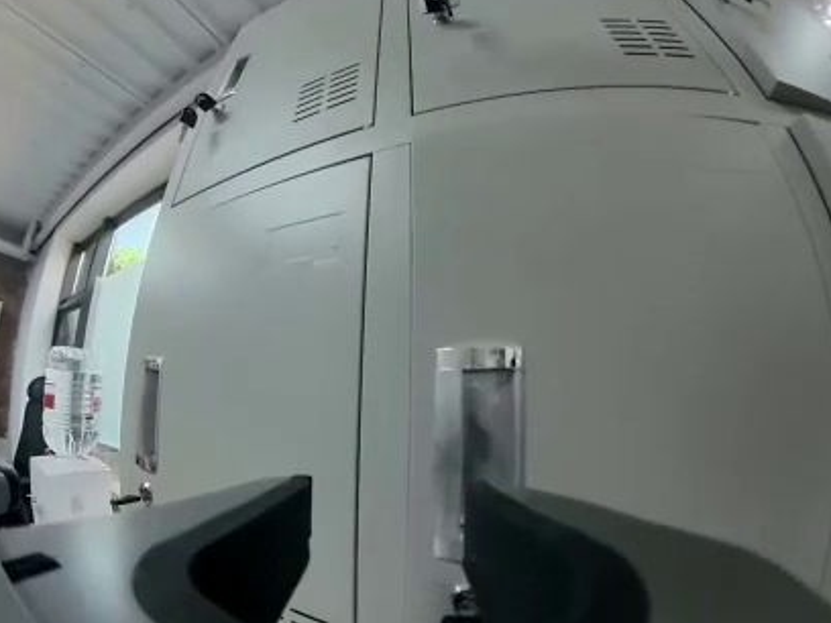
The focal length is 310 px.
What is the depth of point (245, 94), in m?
0.313
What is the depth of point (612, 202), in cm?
14.0
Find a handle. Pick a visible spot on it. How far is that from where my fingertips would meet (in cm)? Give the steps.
Where the fingertips would meet: pixel (363, 473), depth ≈ 10.7 cm
Handle: pixel (481, 379), depth ≈ 14.8 cm
Ahead = object depth - fingertip depth = 14.8 - 10.7 = 4.1 cm
Right of the fingertips ≈ 5.7 cm
Down from the fingertips ≈ -2.8 cm
Straight-line distance = sqrt(ahead^2 + right^2 + down^2) = sqrt(4.1^2 + 5.7^2 + (-2.8)^2) = 7.6 cm
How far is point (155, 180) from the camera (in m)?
1.844
